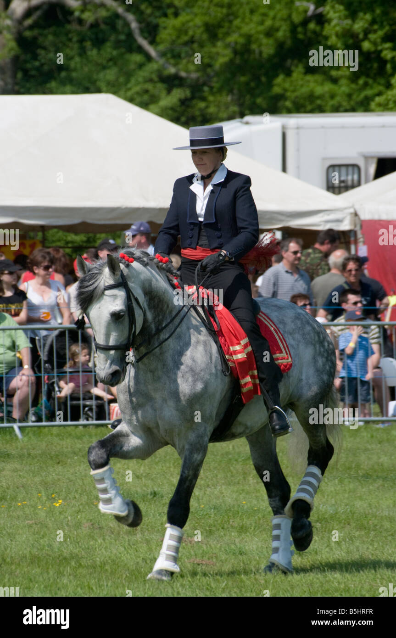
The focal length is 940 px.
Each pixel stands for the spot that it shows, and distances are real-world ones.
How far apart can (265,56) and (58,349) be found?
22.6 m

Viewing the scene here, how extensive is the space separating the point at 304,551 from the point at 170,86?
30.8m

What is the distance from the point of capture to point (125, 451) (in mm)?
6059

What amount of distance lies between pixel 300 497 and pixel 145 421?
4.80ft

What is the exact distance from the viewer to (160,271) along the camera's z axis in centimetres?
620

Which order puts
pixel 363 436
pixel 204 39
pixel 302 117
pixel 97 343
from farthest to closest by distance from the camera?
pixel 204 39 > pixel 302 117 > pixel 363 436 > pixel 97 343

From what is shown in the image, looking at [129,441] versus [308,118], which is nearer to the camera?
[129,441]

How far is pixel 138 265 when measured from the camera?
6.00 metres

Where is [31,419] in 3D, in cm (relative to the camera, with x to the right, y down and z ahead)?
(-202, 122, 1138)

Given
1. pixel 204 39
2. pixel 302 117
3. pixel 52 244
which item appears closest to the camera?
pixel 302 117

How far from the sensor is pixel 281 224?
14.7 metres

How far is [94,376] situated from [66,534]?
13.5 ft

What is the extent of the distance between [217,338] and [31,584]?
2.02 m

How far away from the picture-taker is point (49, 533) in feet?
24.8

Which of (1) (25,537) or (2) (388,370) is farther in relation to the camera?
(2) (388,370)

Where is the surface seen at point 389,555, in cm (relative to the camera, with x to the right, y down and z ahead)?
(144, 178, 704)

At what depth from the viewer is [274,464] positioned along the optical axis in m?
7.06

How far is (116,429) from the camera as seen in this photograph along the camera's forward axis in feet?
20.2

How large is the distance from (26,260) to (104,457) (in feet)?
31.8

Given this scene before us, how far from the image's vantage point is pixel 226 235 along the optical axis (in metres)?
6.50

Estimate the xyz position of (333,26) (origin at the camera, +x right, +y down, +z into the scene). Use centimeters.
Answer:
(402, -864, 2770)

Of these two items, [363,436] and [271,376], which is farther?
[363,436]

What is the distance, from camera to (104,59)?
35.3 m
